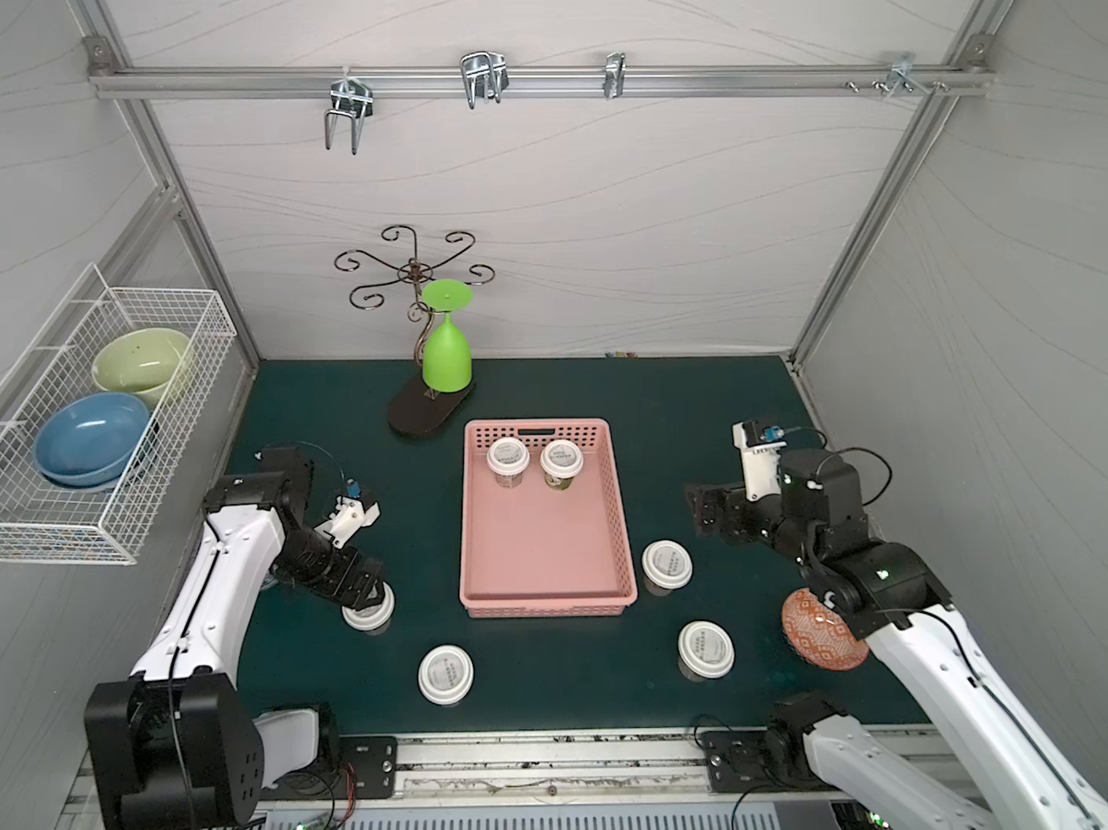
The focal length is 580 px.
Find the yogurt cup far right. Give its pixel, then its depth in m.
(561, 459), 0.997 m
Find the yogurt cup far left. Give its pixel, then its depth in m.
(509, 457), 0.992 m
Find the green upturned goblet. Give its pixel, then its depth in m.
(448, 373), 0.931 m
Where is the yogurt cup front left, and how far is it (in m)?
(445, 675), 0.765 m
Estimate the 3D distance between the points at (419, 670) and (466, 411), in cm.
52.0
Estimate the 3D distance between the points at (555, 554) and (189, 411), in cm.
57.7
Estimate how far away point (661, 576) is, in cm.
84.6
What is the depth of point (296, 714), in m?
0.63
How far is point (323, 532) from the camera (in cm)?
72.9
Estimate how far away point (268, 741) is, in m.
0.53
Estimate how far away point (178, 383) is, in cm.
68.5
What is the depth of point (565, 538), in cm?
95.8
